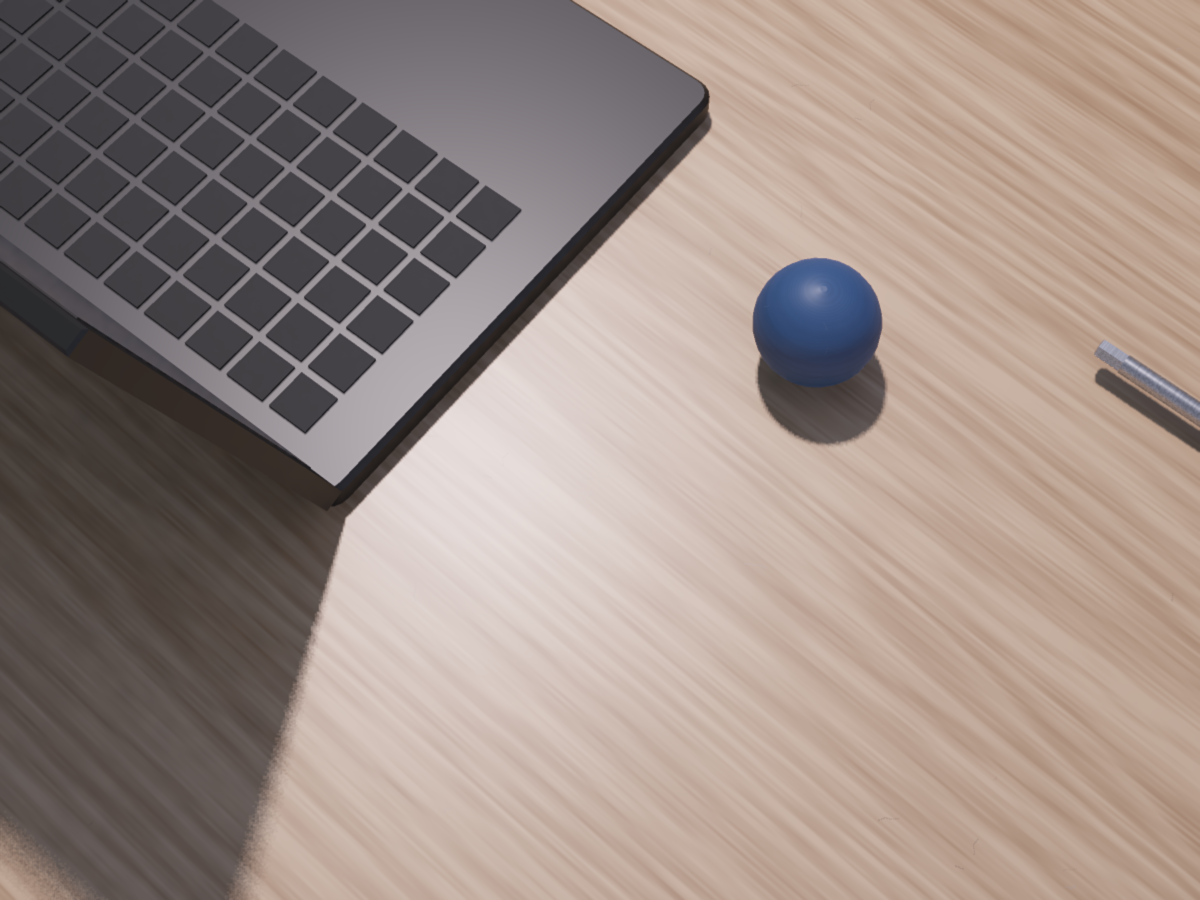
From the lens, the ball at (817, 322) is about 63.7 centimetres away.
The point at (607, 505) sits 65.1 centimetres from the camera.
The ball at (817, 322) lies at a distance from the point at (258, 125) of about 21.5 centimetres.
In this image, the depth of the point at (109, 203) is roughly 69.0 centimetres.
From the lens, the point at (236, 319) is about 66.9 centimetres away.
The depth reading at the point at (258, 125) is 70.4 centimetres.
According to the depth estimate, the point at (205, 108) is 70.8 centimetres from the camera.
